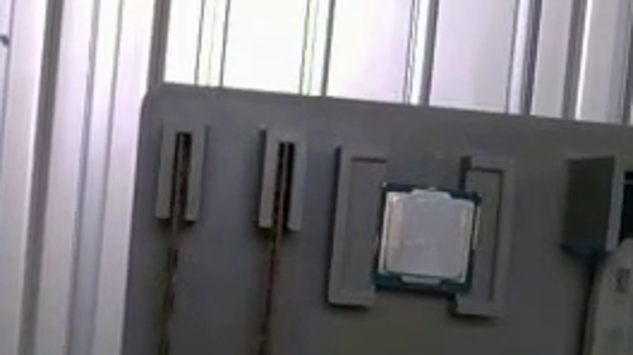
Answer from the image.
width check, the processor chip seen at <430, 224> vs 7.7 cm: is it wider No.
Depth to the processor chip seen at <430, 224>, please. ~34 cm.
